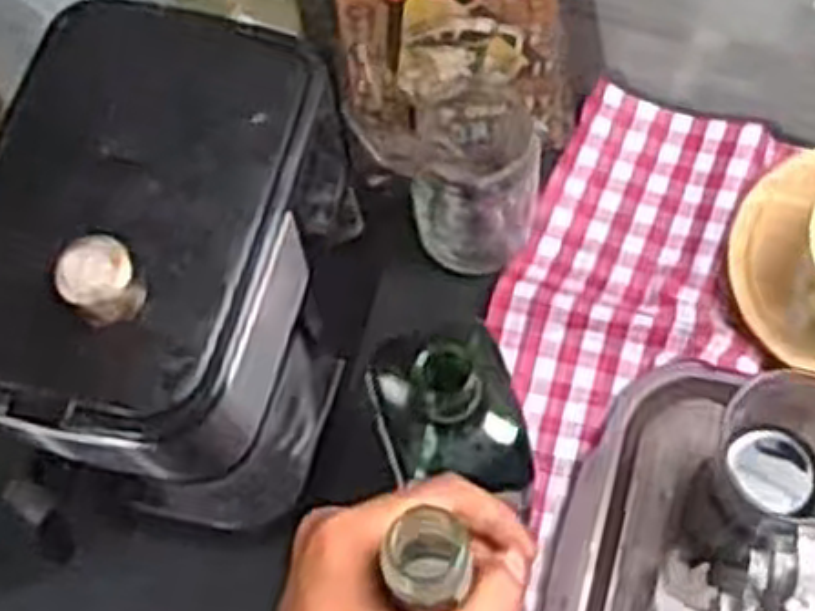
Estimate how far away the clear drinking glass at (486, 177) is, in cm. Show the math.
Endpoints: (479, 101), (479, 277)
Physical size ≈ 10.6 cm
Size in pixels = 277 - 101 = 176 px
Focal length ≈ 1360 px
Depth = focal length * physical size / size in pixels = 1360 * 10.6 / 176 = 81.9 cm
